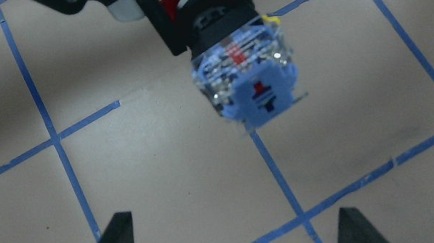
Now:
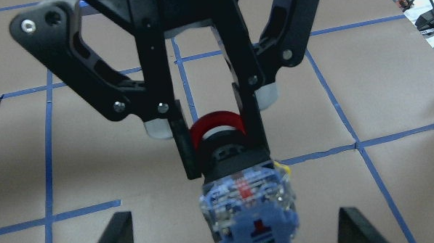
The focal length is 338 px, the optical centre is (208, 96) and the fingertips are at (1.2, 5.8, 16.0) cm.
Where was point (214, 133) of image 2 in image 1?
out of view
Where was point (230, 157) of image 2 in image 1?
[214, 22]
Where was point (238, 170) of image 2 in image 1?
[226, 35]
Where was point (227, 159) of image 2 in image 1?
[211, 25]
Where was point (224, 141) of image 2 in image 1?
[203, 6]
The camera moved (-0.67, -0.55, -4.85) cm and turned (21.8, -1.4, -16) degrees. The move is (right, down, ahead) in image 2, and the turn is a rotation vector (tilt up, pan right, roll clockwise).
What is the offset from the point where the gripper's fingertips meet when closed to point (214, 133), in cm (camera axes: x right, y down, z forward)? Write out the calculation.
Match in image 1: out of view, so can't triangulate
Depth ≈ 18.1 cm
Right of the camera = (x − centre x) × depth ÷ focal length = (214 − 208) × 18.1 ÷ 338 = 0.3 cm
Down from the camera = (y − centre y) × depth ÷ focal length = (133 − 96) × 18.1 ÷ 338 = 2.0 cm
From the fingertips = (right, down, depth) − fingertips = (0.3, 2.0, 18.1) − (1.2, 5.8, 16.0) = (-0.9, -3.8, 2.1) cm
If I closed now, would that point be between the fingertips? no
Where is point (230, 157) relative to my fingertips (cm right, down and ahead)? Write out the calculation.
Match in image 1: (214, 22)
Lens distortion: small
With the camera's turn undone = (214, 22) rotated by (-21.8, 1.4, 16) degrees = (224, 156)
Shift in x = 224 − 230 = -6 px, too small to triangulate
Depth ≈ 15.9 cm
Right of the camera = (x − centre x) × depth ÷ focal length = (230 − 208) × 15.9 ÷ 338 = 1.0 cm
Down from the camera = (y − centre y) × depth ÷ focal length = (157 − 96) × 15.9 ÷ 338 = 2.9 cm
From the fingertips = (right, down, depth) − fingertips = (1.0, 2.9, 15.9) − (1.2, 5.8, 16.0) = (-0.2, -2.9, -0.1) cm
If I closed now, would that point be between the fingertips? no
